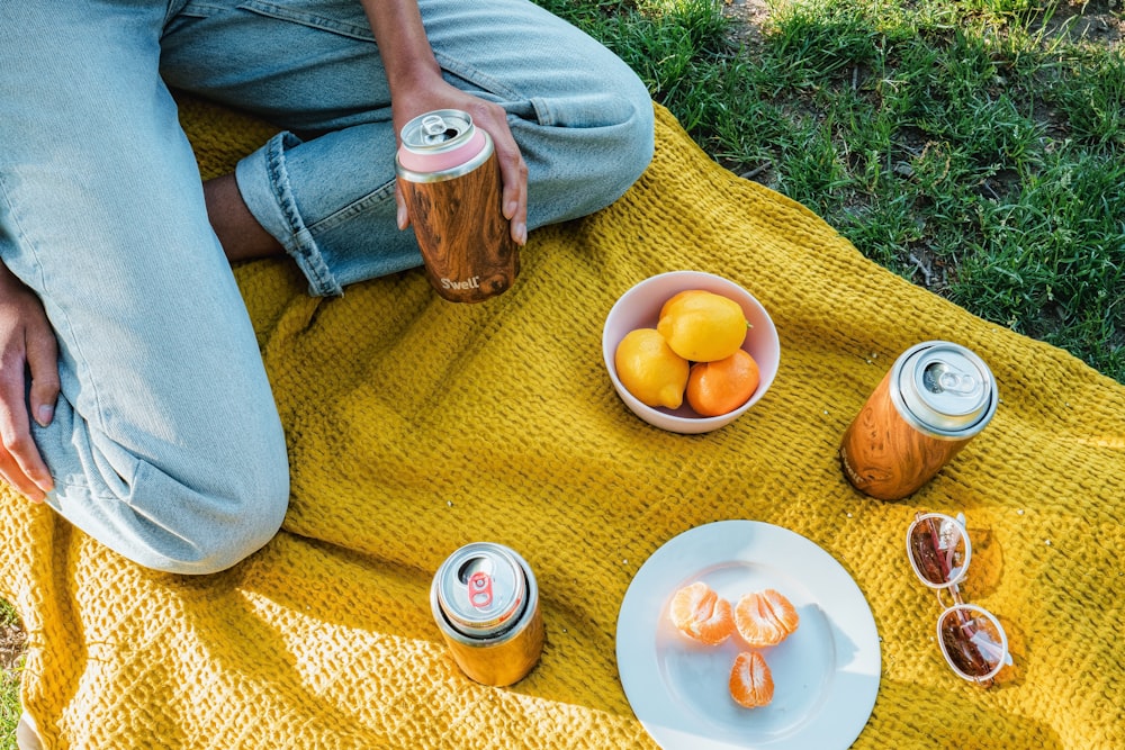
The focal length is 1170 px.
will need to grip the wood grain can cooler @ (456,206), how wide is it 63 millimeters
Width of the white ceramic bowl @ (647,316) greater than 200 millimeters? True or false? False
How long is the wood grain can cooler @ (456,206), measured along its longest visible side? 131 millimeters
